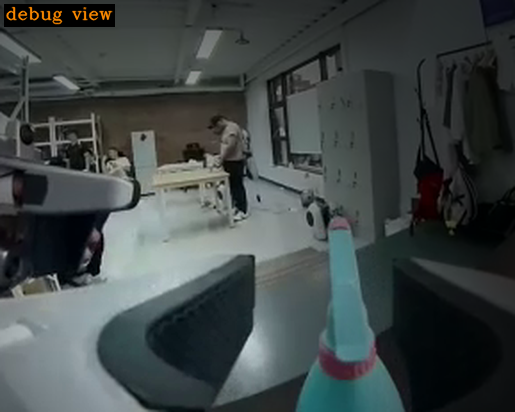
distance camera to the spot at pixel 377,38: 2.3 m.
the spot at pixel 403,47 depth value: 2.0 m.
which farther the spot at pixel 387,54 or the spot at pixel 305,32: The spot at pixel 305,32.
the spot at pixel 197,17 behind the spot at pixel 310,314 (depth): 2.0 m.
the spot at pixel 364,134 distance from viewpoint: 2.4 m.
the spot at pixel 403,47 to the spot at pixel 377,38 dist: 0.4 m.
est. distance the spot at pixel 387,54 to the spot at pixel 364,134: 0.9 m.
